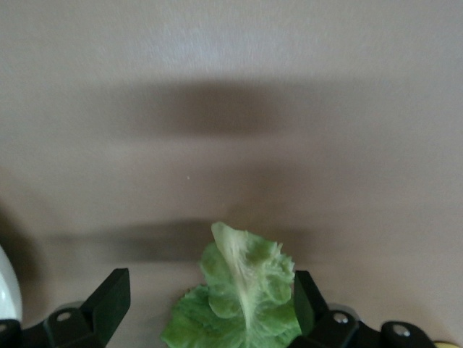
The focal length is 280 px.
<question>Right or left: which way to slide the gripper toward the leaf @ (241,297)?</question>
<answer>Hmm, right.</answer>
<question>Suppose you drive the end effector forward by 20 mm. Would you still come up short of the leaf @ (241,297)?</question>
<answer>No.</answer>
